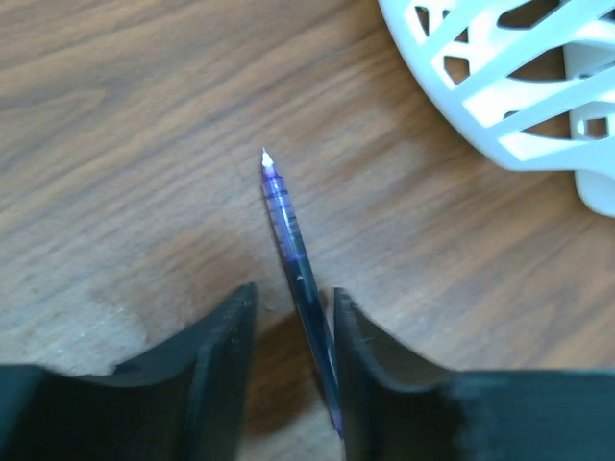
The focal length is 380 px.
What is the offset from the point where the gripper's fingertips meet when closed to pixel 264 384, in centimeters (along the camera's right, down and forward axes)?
(-1.2, 3.7, 0.3)

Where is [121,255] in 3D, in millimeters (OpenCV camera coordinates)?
(-74, 9, 143)

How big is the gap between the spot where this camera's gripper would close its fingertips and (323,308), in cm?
1.6

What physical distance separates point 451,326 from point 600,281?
0.089m

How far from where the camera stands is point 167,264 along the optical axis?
0.146 metres

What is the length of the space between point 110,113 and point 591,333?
0.802 feet

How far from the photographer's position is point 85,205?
14.1 cm

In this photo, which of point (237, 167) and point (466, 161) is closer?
point (237, 167)

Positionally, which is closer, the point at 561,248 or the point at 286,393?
the point at 286,393

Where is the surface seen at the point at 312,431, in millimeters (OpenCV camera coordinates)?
(0, 82, 153)

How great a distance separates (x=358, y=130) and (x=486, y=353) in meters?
0.119

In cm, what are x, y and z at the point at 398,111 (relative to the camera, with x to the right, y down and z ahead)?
(3.9, -5.6, 17.2)

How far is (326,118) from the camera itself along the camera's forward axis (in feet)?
0.539

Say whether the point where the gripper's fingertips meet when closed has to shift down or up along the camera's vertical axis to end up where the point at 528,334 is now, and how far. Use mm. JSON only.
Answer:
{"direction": "down", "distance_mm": 24}

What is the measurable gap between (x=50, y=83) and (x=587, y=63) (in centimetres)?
23.4

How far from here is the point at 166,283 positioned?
0.477ft

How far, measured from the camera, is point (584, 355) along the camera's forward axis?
0.608 ft

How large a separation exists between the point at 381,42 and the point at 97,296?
0.163 meters

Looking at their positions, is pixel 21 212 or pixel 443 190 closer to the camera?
pixel 21 212

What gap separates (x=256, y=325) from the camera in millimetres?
151

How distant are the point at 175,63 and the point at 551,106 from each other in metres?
0.141

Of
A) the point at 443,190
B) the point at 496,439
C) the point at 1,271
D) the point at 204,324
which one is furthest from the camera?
the point at 443,190

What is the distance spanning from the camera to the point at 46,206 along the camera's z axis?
0.138 meters

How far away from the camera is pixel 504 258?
179mm

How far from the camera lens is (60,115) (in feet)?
0.464

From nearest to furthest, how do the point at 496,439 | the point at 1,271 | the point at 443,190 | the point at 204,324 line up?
the point at 496,439 → the point at 204,324 → the point at 1,271 → the point at 443,190

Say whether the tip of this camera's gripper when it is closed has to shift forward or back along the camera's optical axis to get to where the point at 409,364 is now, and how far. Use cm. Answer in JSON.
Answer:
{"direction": "back", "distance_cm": 7.3}
